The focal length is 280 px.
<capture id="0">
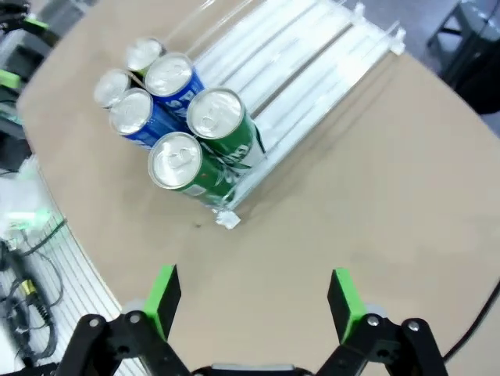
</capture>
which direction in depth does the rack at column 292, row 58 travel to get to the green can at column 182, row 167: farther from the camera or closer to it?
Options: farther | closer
closer
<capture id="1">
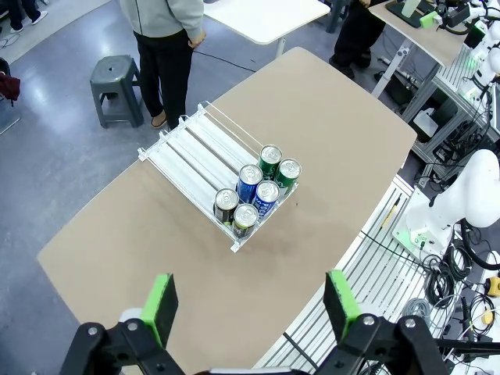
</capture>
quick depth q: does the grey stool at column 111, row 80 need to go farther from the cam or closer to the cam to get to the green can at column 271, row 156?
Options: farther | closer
closer
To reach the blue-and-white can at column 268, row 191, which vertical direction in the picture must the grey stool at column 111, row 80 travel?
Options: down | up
down
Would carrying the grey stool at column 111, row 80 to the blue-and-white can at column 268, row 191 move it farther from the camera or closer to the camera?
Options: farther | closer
closer
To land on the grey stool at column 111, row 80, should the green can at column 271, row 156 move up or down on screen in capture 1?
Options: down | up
up
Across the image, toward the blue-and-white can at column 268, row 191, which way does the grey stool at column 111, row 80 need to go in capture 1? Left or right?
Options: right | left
right
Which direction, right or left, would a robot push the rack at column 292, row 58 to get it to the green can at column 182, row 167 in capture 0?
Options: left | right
left
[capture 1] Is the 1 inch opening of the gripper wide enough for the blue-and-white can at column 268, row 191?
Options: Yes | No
No
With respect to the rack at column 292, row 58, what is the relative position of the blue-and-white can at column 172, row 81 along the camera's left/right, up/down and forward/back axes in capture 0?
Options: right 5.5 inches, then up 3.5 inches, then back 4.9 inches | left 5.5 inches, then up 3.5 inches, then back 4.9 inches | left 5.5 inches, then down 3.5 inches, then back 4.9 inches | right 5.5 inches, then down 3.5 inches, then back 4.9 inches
left 5.5 inches, then down 3.5 inches, then back 4.9 inches
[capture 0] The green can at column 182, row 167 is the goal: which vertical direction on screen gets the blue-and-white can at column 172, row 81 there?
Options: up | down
down
